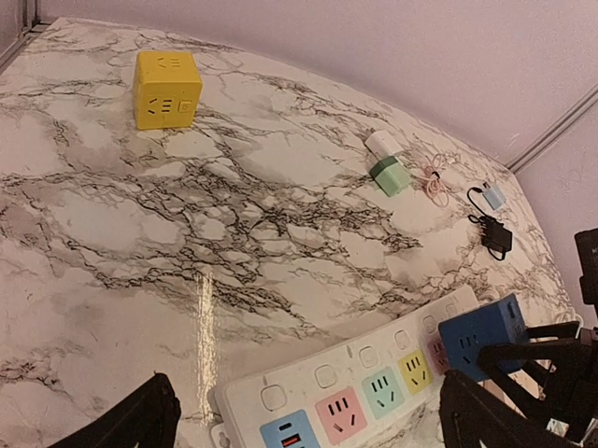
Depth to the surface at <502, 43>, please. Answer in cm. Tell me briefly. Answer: Its depth is about 47.3cm.
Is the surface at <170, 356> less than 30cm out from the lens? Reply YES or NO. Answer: YES
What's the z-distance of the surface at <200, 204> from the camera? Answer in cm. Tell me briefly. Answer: Somewhere near 26.6cm.
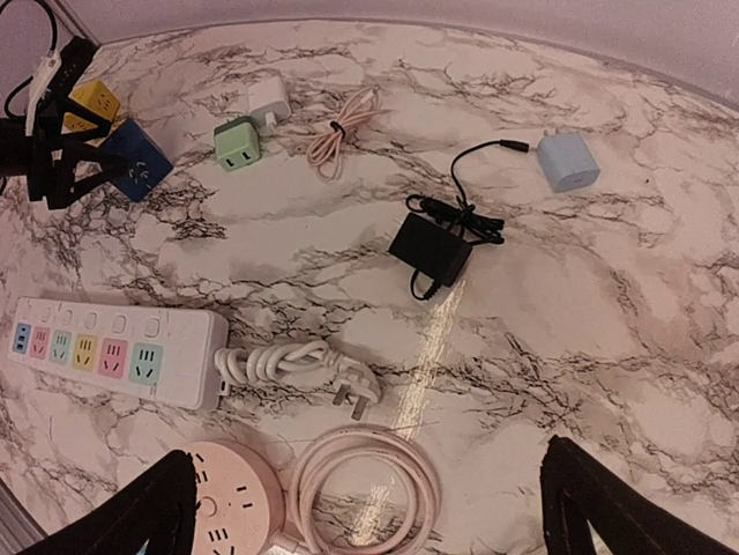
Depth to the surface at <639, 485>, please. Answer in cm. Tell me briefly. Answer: Its depth is about 21.5cm.
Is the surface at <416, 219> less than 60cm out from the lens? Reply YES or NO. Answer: YES
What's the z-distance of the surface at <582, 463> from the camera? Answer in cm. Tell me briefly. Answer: Somewhere near 7.3cm.
